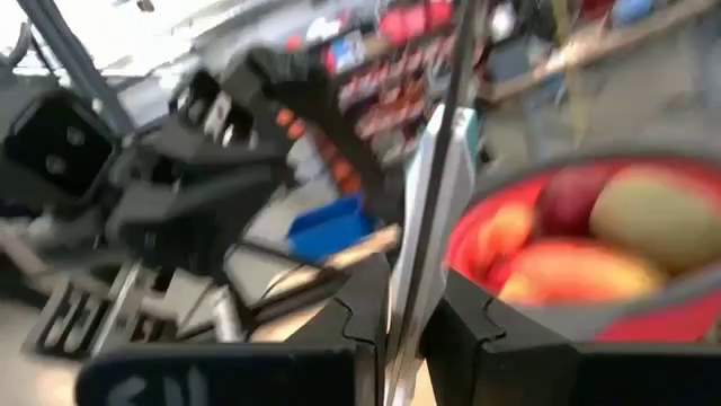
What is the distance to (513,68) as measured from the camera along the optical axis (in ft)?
6.749

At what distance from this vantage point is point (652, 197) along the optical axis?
0.202 meters

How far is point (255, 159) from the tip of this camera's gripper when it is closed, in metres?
0.106

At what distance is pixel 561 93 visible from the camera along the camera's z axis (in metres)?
3.651

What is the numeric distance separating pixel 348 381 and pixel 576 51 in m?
2.575

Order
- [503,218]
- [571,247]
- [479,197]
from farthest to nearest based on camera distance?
[479,197] → [503,218] → [571,247]

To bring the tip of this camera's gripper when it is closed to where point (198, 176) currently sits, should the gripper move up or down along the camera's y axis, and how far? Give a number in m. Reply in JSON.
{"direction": "up", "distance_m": 0.034}

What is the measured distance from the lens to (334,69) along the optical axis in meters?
2.157

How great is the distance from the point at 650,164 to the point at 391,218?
1.308ft

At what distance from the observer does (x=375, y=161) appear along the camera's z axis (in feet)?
1.968

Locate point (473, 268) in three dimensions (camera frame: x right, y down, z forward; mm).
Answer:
(86, 49, 280)

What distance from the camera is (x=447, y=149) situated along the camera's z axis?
0.066 m

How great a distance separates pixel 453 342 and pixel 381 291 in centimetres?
1.8

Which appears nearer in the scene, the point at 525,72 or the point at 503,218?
the point at 503,218

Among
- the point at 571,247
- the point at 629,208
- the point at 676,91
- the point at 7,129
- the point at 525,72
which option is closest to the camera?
the point at 7,129

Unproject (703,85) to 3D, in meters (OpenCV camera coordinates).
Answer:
(2.210, -0.773, 2.329)

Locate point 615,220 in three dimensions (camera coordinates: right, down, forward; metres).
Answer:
(0.149, 0.009, 0.211)

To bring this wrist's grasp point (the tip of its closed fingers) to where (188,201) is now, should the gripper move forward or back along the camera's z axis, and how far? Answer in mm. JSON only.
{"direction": "forward", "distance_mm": 65}

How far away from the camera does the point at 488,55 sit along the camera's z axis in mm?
2045

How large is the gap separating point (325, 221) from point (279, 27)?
3.099 metres

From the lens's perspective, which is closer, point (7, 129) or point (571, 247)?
point (7, 129)

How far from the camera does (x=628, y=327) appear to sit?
0.530 feet

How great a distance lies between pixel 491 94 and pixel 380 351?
224.5 cm

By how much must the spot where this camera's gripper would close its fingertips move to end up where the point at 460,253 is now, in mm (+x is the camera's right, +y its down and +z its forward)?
(69, 21, 185)

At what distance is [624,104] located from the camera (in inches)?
122.90

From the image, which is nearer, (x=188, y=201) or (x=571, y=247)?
(x=188, y=201)

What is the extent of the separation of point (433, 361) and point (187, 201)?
5.57 inches
